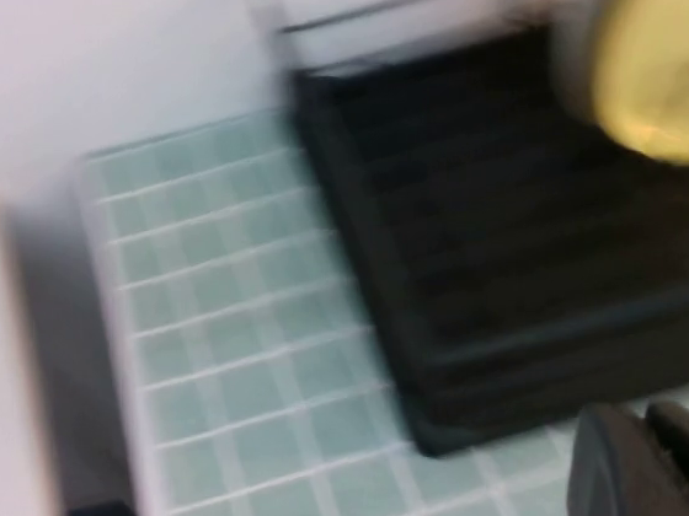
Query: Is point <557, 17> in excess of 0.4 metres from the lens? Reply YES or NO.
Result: YES
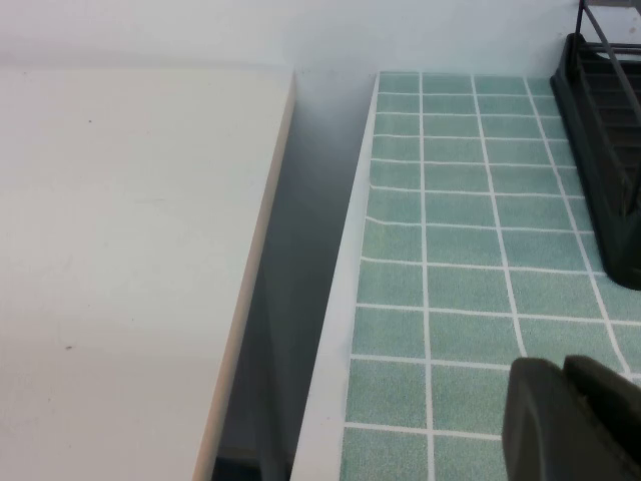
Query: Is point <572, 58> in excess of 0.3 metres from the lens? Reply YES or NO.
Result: YES
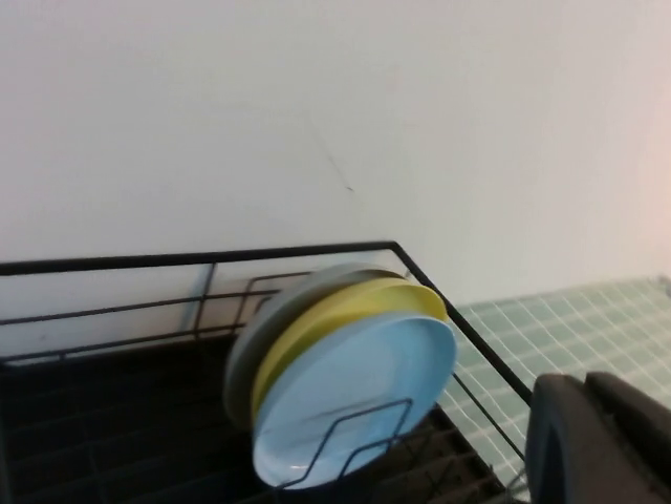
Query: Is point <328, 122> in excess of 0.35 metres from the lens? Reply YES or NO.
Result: YES
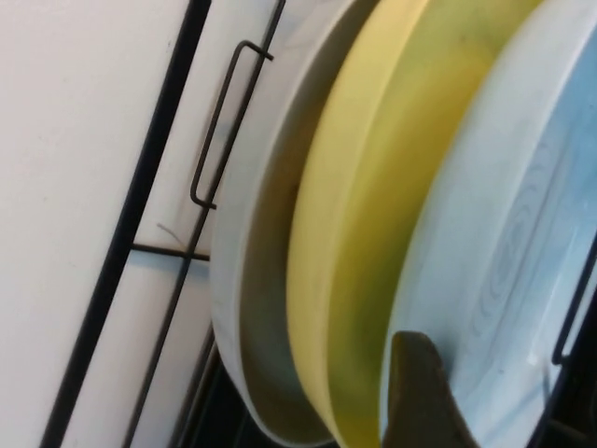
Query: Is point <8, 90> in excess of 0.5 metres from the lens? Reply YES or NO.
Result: NO
